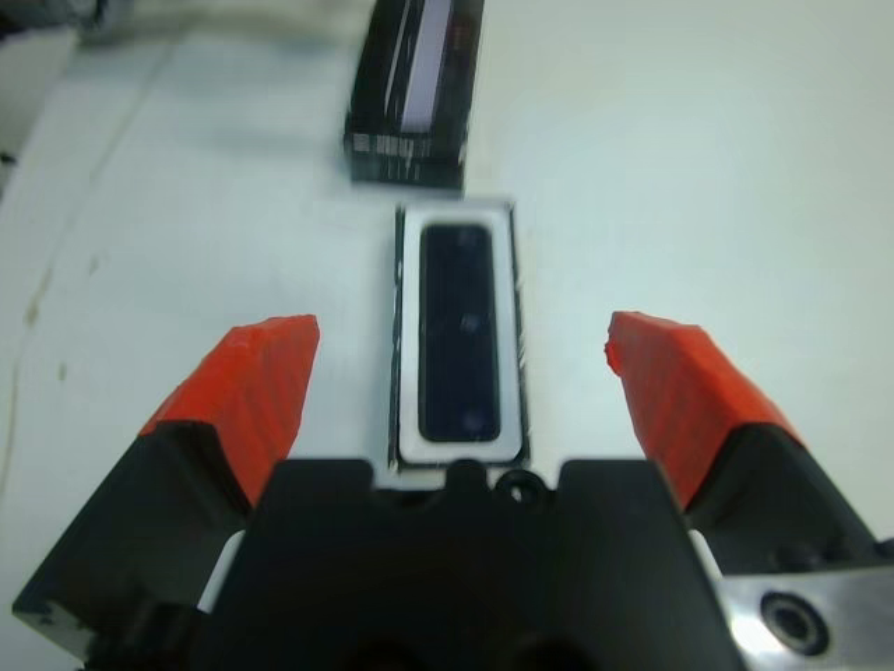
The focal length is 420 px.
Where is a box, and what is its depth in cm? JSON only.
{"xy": [402, 445], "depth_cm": 14.3}
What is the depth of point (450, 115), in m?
0.179
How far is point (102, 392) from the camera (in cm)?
16.0
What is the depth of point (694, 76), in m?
0.229
